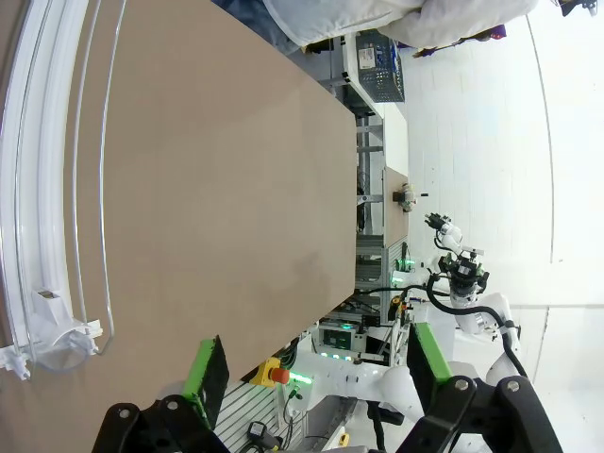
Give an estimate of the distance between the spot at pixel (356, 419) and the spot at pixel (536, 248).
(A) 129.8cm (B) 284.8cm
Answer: (B)
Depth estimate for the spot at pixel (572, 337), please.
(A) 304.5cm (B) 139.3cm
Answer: (A)
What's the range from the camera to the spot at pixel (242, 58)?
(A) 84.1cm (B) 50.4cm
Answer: (B)
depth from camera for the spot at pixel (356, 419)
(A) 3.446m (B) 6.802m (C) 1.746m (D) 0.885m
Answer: (A)
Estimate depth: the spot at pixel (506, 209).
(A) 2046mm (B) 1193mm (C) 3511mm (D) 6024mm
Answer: (C)
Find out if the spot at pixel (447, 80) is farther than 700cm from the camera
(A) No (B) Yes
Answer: (A)
